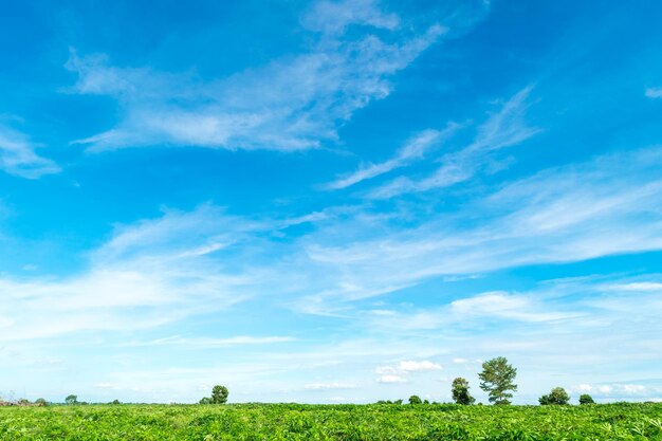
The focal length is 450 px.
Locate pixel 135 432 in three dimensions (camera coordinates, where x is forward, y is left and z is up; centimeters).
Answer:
(2378, 1042, -1130)

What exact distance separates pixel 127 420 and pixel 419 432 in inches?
762

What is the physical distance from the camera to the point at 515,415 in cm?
2988

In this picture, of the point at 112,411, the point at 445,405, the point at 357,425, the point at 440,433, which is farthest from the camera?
the point at 445,405

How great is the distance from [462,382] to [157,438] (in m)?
52.7

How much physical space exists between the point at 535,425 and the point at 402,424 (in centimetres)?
693

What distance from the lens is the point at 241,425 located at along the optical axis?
25172 millimetres

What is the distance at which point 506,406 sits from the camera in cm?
3906

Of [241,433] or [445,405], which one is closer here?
[241,433]

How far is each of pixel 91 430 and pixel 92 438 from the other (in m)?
2.69

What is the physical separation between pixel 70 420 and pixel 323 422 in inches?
657

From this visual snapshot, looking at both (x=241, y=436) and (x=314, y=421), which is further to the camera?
(x=314, y=421)

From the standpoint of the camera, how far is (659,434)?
1551cm

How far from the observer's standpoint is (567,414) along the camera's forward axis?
30.7 m

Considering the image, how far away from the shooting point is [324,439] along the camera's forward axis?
20.5m

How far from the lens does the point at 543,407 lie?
38.2 m

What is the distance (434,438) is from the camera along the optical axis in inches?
762

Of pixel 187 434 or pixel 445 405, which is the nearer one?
pixel 187 434

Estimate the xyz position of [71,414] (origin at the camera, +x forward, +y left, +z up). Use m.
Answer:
(32.91, 19.19, -14.30)

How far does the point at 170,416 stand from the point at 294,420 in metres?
10.6

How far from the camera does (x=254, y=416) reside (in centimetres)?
2956

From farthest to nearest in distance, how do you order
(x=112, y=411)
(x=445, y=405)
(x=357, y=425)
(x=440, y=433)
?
1. (x=445, y=405)
2. (x=112, y=411)
3. (x=357, y=425)
4. (x=440, y=433)

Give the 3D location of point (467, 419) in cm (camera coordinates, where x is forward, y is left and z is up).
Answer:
(2712, -834, -1211)
